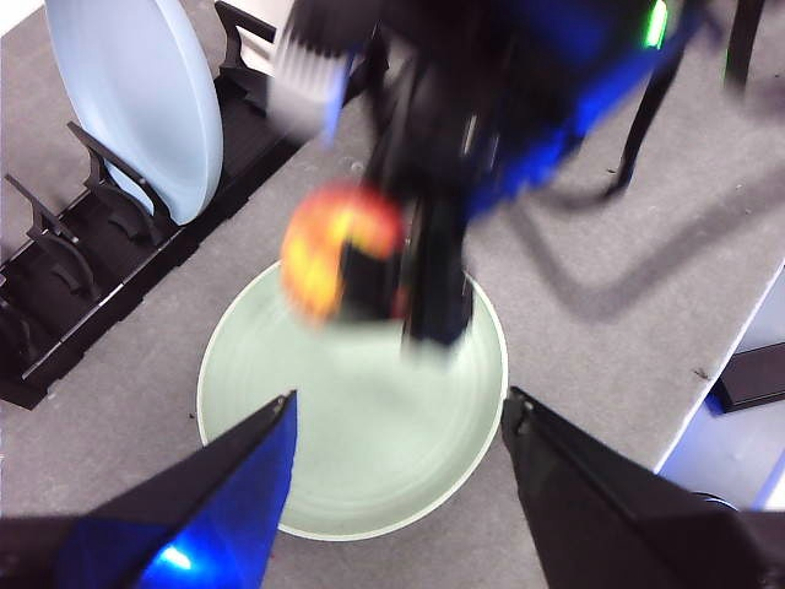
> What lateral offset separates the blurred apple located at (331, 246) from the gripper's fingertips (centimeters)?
2.7 cm to the left
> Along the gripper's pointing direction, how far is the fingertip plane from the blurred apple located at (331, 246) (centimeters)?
9.3 cm
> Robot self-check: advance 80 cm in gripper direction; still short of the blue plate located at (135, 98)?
Nope
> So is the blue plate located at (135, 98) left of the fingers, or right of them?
Left
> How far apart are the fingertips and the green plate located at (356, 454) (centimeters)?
22.7 cm
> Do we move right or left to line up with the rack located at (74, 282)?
Left
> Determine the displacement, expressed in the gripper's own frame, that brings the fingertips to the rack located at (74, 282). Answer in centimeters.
25.4 cm to the left, 7.2 cm down and 29.6 cm forward
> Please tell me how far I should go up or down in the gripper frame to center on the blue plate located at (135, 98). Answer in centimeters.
6.3 cm up
